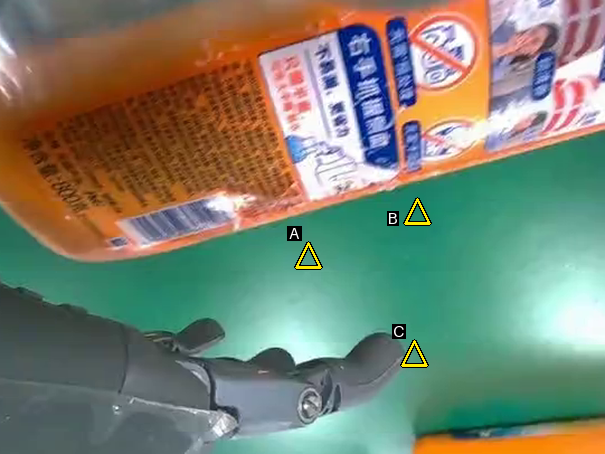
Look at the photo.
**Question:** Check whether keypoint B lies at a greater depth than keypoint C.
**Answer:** no

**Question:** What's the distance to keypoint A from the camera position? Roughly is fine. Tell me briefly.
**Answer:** Somewhere near 25 cm.

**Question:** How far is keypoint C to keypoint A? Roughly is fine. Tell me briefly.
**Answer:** Around 13 cm, point to point.

